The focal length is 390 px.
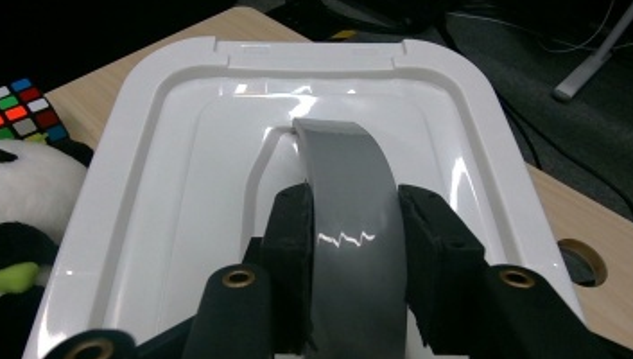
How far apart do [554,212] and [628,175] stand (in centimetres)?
122.7

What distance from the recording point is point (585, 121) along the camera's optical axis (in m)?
1.46

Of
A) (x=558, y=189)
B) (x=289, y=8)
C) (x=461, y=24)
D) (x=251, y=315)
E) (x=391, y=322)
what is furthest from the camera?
(x=461, y=24)

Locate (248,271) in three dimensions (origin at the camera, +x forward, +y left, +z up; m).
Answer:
(0.074, 0.013, -0.018)

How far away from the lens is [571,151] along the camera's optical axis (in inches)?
53.31

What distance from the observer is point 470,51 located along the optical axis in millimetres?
1689

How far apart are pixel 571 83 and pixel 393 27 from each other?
0.76 m

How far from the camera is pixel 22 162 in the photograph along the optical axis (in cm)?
26.8

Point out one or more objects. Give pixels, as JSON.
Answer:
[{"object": "grey handle", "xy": [350, 245]}, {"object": "white lid", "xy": [165, 209]}]

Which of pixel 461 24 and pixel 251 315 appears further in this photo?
pixel 461 24

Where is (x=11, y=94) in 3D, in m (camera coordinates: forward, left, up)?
(0.364, 0.283, 0.079)

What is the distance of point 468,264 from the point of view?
0.07 m

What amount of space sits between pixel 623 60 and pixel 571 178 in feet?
2.91

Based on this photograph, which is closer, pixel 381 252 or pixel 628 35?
pixel 381 252

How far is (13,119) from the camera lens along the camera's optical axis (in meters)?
0.34

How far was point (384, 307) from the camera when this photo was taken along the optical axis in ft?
0.28

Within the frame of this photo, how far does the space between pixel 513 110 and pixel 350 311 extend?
1595 millimetres

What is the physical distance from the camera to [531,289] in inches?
2.67
